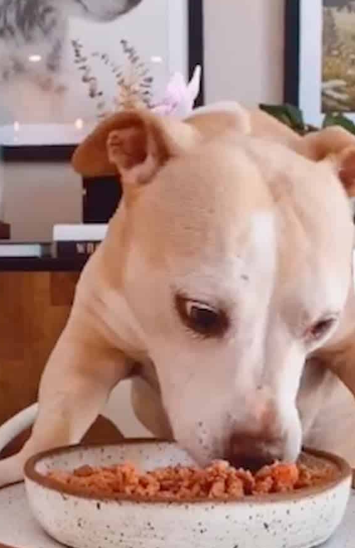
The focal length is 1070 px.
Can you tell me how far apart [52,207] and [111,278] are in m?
1.25

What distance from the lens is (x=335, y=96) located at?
6.97ft

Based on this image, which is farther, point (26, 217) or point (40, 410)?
point (26, 217)

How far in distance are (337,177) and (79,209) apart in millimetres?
1330

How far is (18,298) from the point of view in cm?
186

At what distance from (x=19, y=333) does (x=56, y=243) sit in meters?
0.17

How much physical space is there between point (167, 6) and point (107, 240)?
126cm

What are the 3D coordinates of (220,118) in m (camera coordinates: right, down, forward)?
(0.04, -0.15, 1.02)

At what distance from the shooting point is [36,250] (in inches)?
73.3

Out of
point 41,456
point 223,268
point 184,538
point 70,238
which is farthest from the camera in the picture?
point 70,238

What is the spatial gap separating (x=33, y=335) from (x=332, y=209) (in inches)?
43.8

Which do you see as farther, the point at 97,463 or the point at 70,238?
the point at 70,238

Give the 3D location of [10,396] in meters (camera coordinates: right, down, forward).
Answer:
(-0.30, 0.22, 1.88)

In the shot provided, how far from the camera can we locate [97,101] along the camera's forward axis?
7.06 ft

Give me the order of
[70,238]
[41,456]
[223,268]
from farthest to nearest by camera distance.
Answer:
[70,238]
[223,268]
[41,456]

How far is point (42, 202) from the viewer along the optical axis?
2.17m

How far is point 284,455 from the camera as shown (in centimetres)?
73

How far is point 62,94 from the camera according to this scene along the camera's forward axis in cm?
216

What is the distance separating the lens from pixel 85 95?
216cm

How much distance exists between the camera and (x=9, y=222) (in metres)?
2.17

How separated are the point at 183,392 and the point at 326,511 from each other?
0.28 meters

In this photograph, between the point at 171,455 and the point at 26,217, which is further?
the point at 26,217

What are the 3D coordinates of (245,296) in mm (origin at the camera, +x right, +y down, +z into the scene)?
(50, 17, 791)
